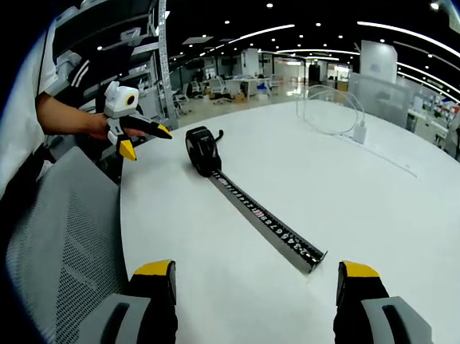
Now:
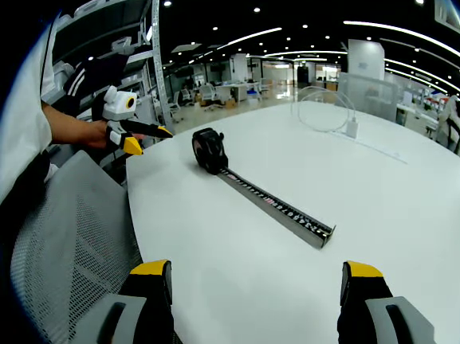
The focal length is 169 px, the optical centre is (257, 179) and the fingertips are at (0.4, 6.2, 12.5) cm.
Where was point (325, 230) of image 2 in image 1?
[315, 254]
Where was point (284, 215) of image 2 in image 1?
[272, 232]
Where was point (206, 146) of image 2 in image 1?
[198, 146]
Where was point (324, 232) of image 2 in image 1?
[314, 257]
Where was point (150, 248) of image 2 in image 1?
[135, 251]
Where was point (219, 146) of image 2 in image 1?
[212, 147]
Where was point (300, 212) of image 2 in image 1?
[290, 230]
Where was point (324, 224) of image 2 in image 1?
[315, 248]
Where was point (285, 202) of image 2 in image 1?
[275, 217]
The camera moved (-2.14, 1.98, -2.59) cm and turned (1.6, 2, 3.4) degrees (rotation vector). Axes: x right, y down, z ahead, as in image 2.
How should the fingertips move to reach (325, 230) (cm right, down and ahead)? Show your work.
In image 1: (315, 254)
Lens distortion: too large to triangulate
Estimated depth ≈ 18.8 cm
Right of the camera ≈ 8.3 cm
Down from the camera ≈ 6.3 cm
Offset = (right, down, depth) - fingertips = (8.3, 6.3, 18.8) - (0.4, 6.2, 12.5) = (7.9, 0.1, 6.3) cm
Between the fingers? no
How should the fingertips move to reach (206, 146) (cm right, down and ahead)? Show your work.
In image 1: (198, 146)
Lens distortion: too large to triangulate
Estimated depth ≈ 31.5 cm
Right of the camera ≈ -9.8 cm
Down from the camera ≈ -6.5 cm
Offset = (right, down, depth) - fingertips = (-9.8, -6.5, 31.5) - (0.4, 6.2, 12.5) = (-10.2, -12.7, 19.0) cm
Between the fingers? no
